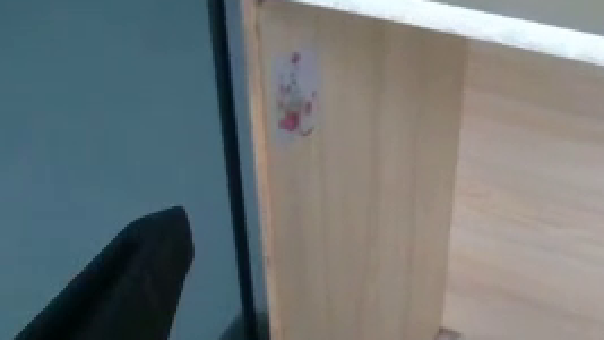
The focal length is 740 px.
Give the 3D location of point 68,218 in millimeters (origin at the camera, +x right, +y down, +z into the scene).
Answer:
(-555, 126, 1846)

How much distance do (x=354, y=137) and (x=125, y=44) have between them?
1.959 m

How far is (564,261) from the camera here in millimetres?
967

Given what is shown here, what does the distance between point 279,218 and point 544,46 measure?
12.07 inches

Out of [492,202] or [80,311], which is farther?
[492,202]

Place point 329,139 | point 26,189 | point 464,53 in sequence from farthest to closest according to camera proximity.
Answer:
point 26,189, point 464,53, point 329,139

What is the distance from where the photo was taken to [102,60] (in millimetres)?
2476

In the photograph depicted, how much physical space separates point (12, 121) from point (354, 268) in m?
1.676

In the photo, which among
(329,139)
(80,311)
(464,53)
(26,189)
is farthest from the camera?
(26,189)

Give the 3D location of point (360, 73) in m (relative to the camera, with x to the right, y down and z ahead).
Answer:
(0.055, -0.089, 0.704)

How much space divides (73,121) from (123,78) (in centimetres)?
24.3

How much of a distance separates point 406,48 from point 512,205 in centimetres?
32.0

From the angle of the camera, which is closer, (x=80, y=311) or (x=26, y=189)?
(x=80, y=311)

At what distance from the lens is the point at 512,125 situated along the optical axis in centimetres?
92.1

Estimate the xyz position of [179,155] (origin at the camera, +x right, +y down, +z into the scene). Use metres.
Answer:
(-0.323, -0.030, 2.023)

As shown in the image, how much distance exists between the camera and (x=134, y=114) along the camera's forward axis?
220.3 centimetres

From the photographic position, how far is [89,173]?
1.994 m

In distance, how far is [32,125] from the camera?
2.199 m

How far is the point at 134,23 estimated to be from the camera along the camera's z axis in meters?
2.666

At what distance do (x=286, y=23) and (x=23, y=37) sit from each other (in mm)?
2261

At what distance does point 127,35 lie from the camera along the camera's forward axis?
2.603m

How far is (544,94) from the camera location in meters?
0.877

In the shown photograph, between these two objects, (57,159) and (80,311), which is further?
(57,159)
